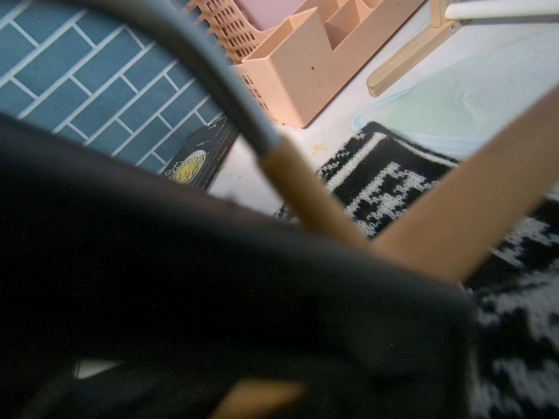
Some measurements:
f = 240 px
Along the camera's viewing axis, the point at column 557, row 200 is 11 centimetres out.
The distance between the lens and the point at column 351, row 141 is 21 centimetres.
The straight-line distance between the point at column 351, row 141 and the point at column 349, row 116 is 9 centimetres.
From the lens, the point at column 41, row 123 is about 43 centimetres away.
